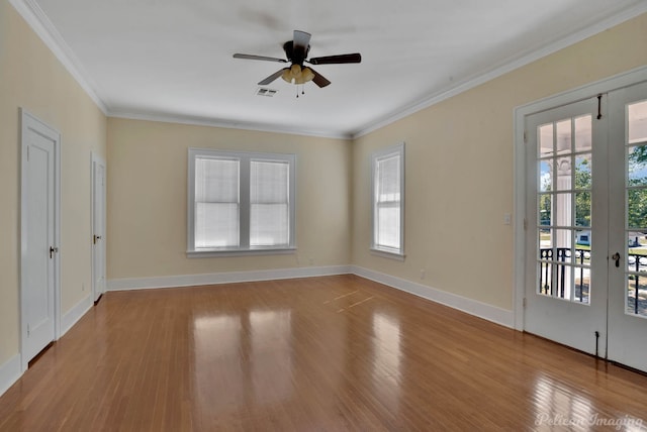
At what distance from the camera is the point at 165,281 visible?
5941 millimetres

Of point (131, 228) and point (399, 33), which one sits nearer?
point (399, 33)

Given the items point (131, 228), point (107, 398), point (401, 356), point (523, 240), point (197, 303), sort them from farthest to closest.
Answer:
point (131, 228)
point (197, 303)
point (523, 240)
point (401, 356)
point (107, 398)

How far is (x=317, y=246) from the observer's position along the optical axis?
711cm

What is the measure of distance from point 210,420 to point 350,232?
555 centimetres

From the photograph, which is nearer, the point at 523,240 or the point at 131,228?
the point at 523,240

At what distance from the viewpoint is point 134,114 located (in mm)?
5785

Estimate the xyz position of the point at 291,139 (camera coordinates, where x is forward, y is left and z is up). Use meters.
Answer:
(6.93, 0.65, 1.56)

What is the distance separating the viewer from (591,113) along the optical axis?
122 inches

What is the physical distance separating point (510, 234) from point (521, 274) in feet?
1.48

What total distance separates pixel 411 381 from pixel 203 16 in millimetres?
3524

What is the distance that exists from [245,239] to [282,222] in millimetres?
828

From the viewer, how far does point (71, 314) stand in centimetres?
392

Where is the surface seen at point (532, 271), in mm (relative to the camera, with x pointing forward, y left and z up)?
(3615, -2234, -590)

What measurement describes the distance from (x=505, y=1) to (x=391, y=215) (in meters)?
3.80

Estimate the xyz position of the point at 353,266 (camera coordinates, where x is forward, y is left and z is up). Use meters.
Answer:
(7.33, -0.65, -1.11)

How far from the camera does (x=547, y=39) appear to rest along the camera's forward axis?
334 centimetres

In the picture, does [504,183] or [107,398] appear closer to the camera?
[107,398]

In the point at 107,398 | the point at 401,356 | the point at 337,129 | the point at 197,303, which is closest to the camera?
the point at 107,398

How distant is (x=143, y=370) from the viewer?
9.14 feet

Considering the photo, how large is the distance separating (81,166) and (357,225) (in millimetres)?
4878

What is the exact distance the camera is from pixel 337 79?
4.32 meters

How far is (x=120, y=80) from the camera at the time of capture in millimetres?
4375
